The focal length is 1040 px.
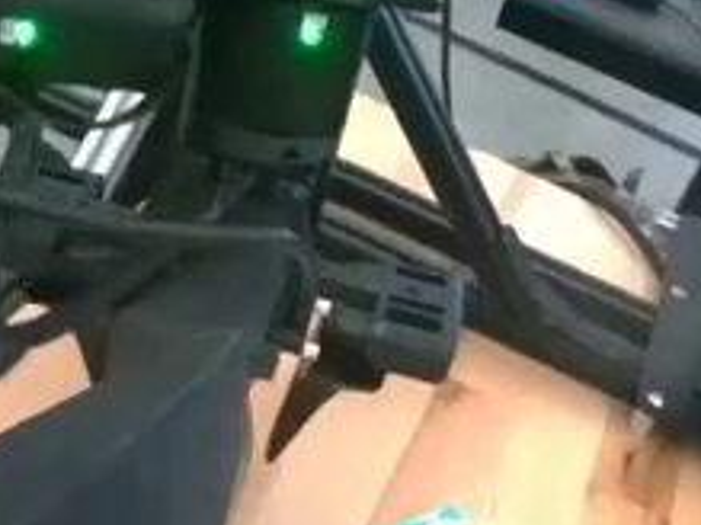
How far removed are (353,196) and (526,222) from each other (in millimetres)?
126

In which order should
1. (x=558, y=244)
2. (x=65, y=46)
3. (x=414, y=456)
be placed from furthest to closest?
(x=558, y=244) > (x=414, y=456) > (x=65, y=46)

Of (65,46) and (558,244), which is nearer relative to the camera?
(65,46)

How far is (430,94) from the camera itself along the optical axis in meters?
0.54

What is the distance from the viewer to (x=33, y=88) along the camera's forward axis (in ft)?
1.08

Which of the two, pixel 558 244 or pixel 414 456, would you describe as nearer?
pixel 414 456

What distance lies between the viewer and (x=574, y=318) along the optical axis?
1.985 feet

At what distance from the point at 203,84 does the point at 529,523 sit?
277 mm

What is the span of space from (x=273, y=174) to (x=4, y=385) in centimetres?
20.5

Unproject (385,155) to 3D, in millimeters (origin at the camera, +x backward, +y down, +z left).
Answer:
(-704, -73, -26)

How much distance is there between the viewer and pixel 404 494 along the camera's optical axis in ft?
1.65

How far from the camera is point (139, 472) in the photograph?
0.279ft

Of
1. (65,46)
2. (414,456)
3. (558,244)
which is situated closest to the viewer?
(65,46)

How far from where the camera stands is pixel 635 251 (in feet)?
2.29

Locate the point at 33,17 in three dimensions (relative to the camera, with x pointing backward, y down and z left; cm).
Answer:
(-31.2, -7.2, 9.1)

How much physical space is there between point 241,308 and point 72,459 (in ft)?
0.83

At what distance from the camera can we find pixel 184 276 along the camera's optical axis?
33.9 cm

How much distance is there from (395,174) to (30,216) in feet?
1.14

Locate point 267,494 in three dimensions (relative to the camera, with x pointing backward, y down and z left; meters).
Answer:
(-0.484, 0.104, 0.035)

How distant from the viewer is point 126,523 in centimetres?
8.3

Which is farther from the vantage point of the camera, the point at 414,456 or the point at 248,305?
the point at 414,456

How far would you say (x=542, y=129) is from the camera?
242.0 cm

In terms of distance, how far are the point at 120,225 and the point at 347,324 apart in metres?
0.09
